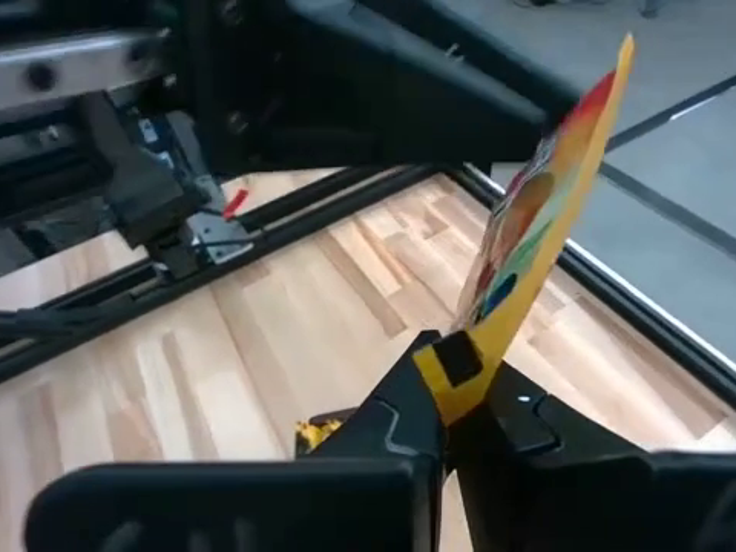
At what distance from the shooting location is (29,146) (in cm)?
10.9

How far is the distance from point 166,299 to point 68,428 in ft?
0.547

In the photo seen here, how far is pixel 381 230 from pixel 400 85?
53.4cm

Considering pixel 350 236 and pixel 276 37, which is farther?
pixel 350 236

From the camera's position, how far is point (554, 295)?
53.1 cm

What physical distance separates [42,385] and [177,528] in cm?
63.3

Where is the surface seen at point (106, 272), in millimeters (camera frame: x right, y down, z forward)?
(-336, -5, 667)

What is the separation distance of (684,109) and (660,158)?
17.03 inches

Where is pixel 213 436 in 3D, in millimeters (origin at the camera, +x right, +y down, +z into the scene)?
(-145, 152, 485)

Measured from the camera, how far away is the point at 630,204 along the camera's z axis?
5.994 feet

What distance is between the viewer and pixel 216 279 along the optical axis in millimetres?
630

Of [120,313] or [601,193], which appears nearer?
[120,313]

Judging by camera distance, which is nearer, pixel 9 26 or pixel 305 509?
pixel 305 509

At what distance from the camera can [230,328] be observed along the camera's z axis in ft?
1.878

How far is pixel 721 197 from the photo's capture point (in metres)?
1.789

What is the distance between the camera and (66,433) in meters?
0.515

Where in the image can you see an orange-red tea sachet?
(546, 200)

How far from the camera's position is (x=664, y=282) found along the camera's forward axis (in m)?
1.567
